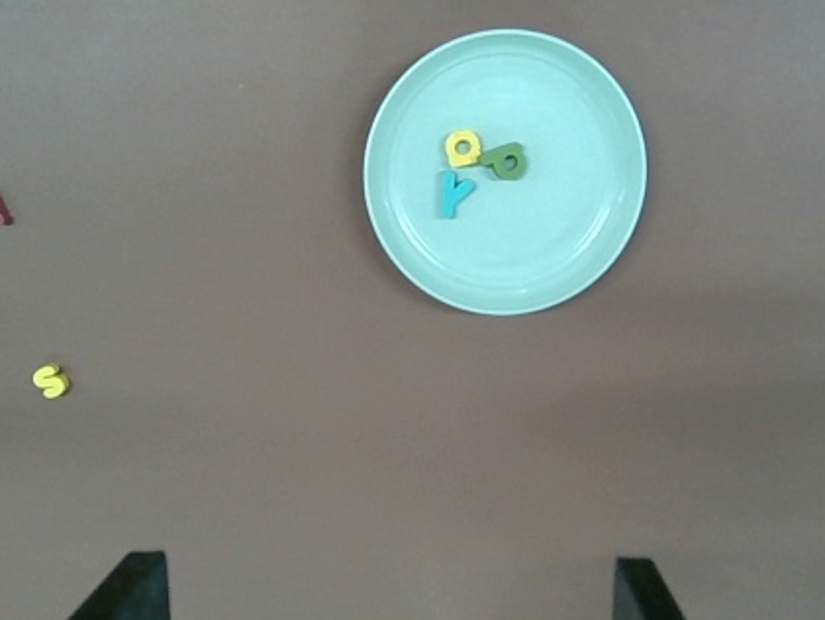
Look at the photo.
Estimate the blue plate at (532, 240)'s real width, not how big it looks in the image. Round it.
Answer:
20 cm
So how far away from us is the blue plate at (532, 240) in this picture? Round it.
Answer:
56 cm
